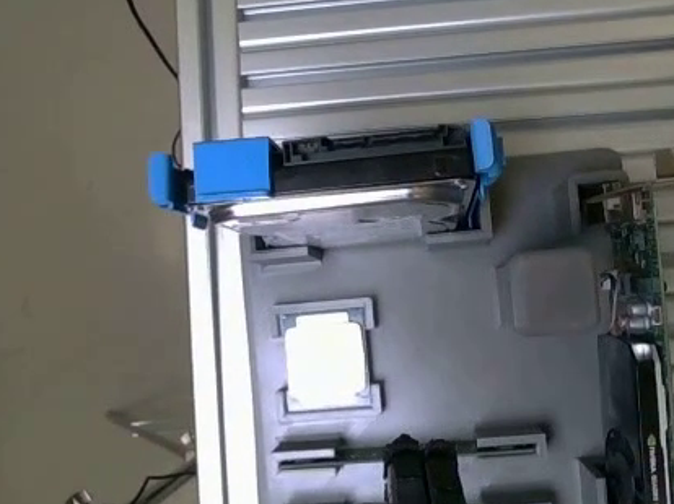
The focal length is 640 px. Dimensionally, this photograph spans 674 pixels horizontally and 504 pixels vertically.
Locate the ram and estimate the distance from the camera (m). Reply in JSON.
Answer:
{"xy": [352, 457], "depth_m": 0.350}

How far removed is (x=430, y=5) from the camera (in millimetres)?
376

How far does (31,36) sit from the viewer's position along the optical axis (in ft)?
4.59

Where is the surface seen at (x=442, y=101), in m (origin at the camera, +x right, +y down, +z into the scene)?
(0.061, -0.086, 0.370)

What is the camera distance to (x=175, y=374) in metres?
1.27

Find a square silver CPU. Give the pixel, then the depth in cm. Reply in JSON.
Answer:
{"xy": [329, 364], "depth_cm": 34.6}

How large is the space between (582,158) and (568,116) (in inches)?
1.02

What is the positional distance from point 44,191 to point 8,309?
25.6 cm

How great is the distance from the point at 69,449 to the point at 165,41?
33.55 inches

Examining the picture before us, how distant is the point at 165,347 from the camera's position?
4.195 ft

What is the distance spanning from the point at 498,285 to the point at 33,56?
1344 mm

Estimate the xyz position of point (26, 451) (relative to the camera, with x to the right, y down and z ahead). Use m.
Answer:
(-0.631, 0.407, 1.309)

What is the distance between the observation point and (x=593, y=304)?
0.685ft

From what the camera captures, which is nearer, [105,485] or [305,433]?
[305,433]

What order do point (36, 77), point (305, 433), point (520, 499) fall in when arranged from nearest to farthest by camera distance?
point (520, 499) → point (305, 433) → point (36, 77)

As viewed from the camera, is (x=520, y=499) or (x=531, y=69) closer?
(x=520, y=499)

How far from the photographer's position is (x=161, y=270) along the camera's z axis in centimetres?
129.9

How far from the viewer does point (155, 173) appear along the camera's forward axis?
0.21 metres

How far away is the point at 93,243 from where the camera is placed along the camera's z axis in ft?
4.37
